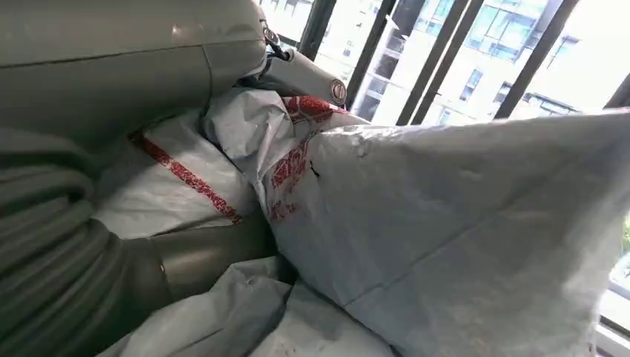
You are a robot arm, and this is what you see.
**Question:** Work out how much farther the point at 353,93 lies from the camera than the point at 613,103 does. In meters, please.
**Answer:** 0.85

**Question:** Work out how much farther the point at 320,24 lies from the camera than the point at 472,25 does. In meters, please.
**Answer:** 0.54

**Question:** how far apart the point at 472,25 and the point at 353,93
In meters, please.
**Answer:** 1.16

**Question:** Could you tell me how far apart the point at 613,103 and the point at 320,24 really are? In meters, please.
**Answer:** 2.52

